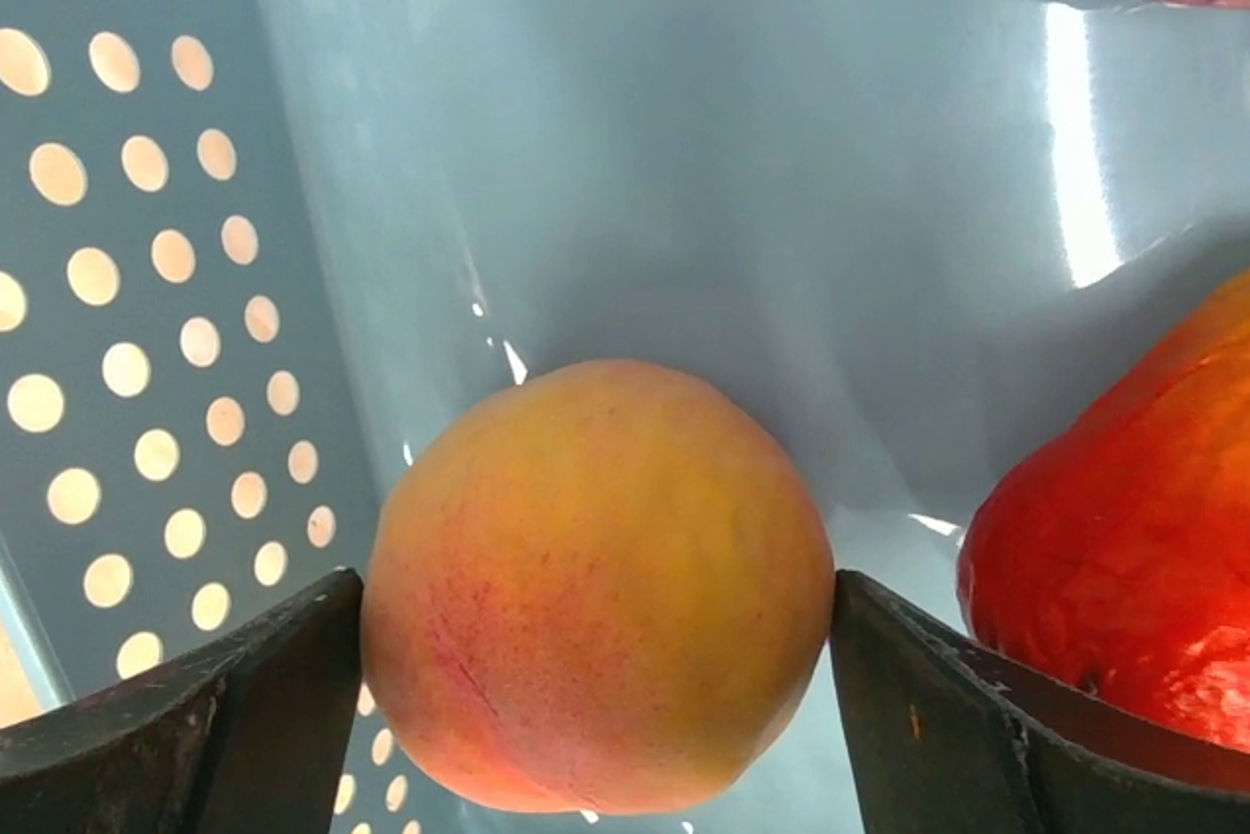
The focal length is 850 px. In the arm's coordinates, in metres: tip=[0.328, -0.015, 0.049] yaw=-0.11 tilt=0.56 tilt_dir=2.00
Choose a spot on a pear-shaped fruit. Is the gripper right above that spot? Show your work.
Pear-shaped fruit: pixel (595, 605)
Where the gripper would land: (600, 589)
Gap right in the image ≈ 0.009 m
Gap up in the image ≈ 0.016 m
Image right, in the arm's axes = (cos(yaw), sin(yaw)) = (cos(-0.11), sin(-0.11)) = (0.994, -0.110)
Image up, in the arm's axes = (-sin(yaw), cos(yaw)) = (0.110, 0.994)
Move = gap right × image right + gap up × image up = 0.009 × (0.994, -0.110) + 0.016 × (0.110, 0.994) = (0.011, 0.015) m
Target = tip + move = (0.328, -0.015) + (0.011, 0.015) = (0.339, 0.000) m
Length of the move = √(0.011² + 0.015²) = 0.019 m
Lined up (within 0.02 m)? 0.019 < 0.02, so yes
